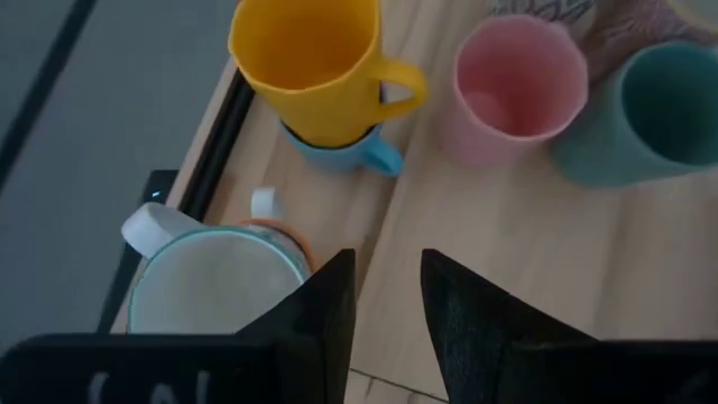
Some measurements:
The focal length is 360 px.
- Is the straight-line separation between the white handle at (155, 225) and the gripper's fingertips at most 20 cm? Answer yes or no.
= Yes
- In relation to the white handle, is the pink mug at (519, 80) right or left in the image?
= right
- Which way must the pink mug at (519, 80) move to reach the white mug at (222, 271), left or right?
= left
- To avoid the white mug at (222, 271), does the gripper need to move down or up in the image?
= up
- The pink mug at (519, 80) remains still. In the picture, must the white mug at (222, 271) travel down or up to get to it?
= up
